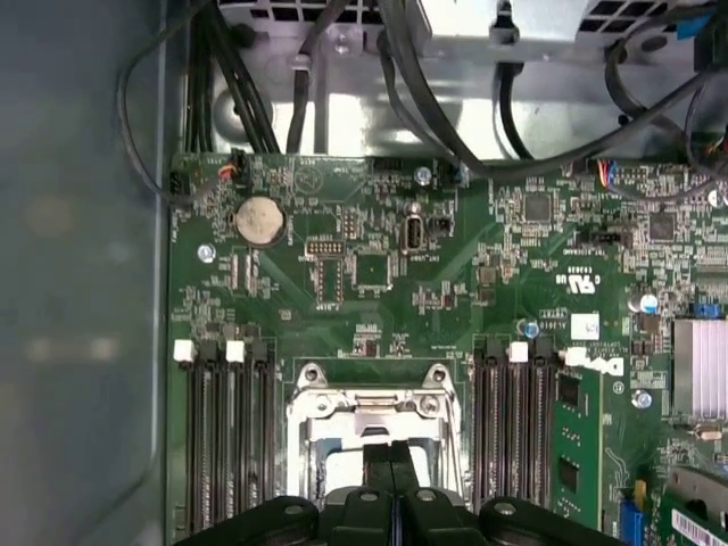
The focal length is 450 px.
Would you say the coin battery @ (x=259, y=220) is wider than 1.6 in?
No
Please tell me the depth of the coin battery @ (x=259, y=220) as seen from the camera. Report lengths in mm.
Its depth is about 192 mm.
